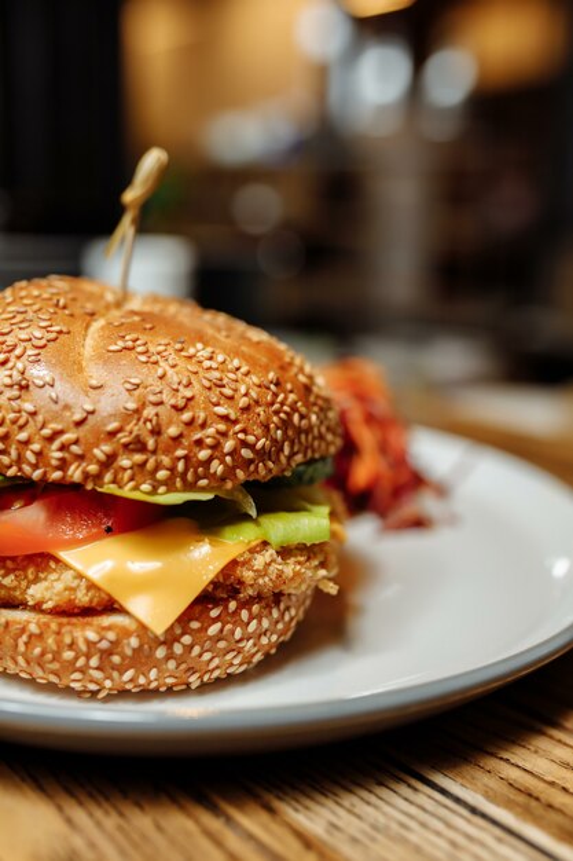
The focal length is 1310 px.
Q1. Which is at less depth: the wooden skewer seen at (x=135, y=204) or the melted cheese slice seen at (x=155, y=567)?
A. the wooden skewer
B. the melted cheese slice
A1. B.

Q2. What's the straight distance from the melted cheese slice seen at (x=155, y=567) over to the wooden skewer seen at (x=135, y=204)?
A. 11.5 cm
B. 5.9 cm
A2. A.

